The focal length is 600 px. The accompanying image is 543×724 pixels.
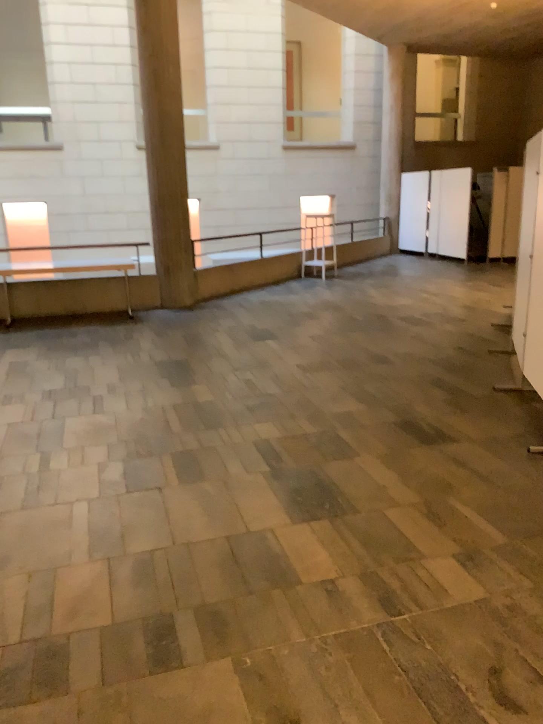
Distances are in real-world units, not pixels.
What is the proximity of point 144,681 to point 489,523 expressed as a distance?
1.70m

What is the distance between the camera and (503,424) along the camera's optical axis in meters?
4.03

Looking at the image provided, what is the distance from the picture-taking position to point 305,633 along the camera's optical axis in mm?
2164

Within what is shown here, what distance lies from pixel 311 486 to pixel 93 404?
2.05 m

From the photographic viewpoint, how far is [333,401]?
4.49 meters

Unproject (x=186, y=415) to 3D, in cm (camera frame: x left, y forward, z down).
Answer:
(59, 429, 44)

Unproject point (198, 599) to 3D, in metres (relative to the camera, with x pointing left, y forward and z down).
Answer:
(0.28, 2.37, 0.96)

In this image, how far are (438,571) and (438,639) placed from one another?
0.40 metres

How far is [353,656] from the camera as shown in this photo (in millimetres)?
2051

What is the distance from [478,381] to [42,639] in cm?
373

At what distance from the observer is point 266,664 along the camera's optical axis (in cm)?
202

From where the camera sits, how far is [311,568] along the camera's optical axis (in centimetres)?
255

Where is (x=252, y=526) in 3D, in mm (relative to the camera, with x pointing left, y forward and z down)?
(89, 2895, 823)

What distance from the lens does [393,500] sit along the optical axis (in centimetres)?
307

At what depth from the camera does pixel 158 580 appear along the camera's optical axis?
8.18 ft

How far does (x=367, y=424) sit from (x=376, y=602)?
183 centimetres

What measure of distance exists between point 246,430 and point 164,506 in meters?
1.05

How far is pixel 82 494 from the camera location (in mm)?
3219
